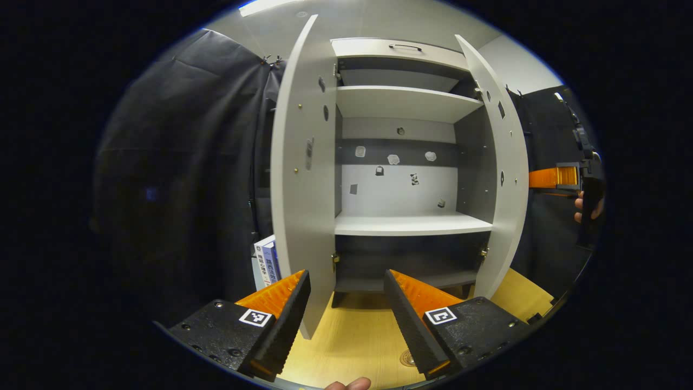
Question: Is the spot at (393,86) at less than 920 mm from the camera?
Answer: yep

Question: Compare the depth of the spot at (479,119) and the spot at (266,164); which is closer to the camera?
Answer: the spot at (479,119)

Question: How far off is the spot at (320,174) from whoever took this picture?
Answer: ~298 mm

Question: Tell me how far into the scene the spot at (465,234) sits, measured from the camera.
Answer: ~512 mm

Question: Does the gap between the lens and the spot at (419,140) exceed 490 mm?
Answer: yep

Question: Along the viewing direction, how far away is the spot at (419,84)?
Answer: ~534 mm

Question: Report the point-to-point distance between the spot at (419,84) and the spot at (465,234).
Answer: ~711 mm

